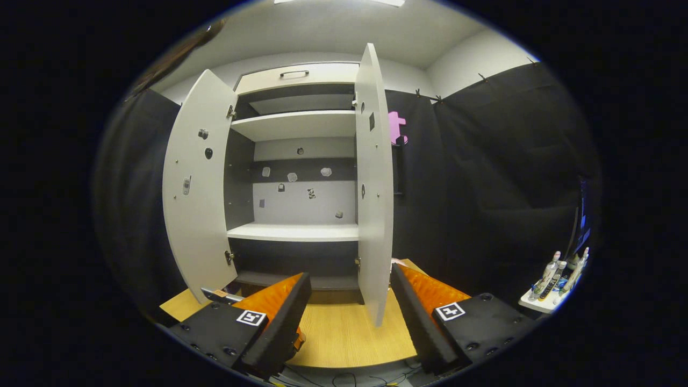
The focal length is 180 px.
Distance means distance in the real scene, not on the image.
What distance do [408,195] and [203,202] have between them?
3.250ft

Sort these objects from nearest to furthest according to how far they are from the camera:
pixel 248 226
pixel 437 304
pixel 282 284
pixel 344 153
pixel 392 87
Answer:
pixel 437 304 < pixel 282 284 < pixel 248 226 < pixel 344 153 < pixel 392 87

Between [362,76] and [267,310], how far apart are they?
56.8 centimetres

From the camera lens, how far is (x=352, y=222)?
82.7 centimetres

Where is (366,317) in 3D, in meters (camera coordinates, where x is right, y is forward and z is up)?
(0.078, 0.471, -0.486)

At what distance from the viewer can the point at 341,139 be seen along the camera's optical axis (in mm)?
796

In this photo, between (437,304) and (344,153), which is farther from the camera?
(344,153)

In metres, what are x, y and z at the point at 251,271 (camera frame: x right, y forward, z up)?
(-0.397, 0.593, -0.356)

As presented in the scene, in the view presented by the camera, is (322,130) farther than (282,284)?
Yes

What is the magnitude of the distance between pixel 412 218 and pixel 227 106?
1125 mm

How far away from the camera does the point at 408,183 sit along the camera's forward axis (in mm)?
964

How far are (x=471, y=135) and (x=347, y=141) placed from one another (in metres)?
0.773

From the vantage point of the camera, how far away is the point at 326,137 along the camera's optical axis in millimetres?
790

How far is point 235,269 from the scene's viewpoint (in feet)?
1.697

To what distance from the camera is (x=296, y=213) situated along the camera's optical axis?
0.806 metres

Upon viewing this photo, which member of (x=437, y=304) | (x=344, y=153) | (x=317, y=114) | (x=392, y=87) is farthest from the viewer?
(x=392, y=87)

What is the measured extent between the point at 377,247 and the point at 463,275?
96.5 centimetres

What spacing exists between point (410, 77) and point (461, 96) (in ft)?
3.202

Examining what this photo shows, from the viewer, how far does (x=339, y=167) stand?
808 millimetres

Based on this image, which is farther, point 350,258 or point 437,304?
point 350,258

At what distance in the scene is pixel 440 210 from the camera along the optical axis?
3.242 ft

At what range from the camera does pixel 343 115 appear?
0.522 metres

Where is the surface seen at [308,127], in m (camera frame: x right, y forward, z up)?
(-0.144, 0.632, 0.320)
